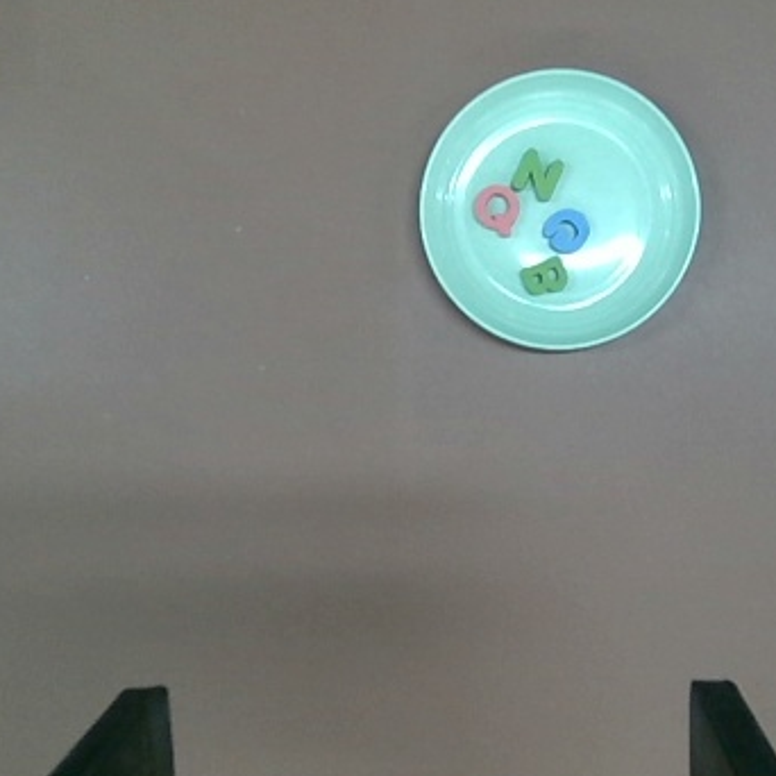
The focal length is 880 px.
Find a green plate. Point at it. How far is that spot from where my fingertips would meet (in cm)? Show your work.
Where the fingertips would meet: at (430, 697), depth: about 16.4 cm
Green plate: at (557, 255), depth: about 64.0 cm
Ahead = object depth - fingertip depth = 64.0 - 16.4 = 47.6 cm
Right of the fingertips: about 6.0 cm
Down from the fingertips: about -14.9 cm
Straight-line distance = sqrt(ahead^2 + right^2 + down^2) = sqrt(47.6^2 + 6.0^2 + (-14.9)^2) = 50.2 cm
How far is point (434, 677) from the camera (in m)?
0.654
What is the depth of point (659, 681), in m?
0.647
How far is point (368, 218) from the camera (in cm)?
65.2
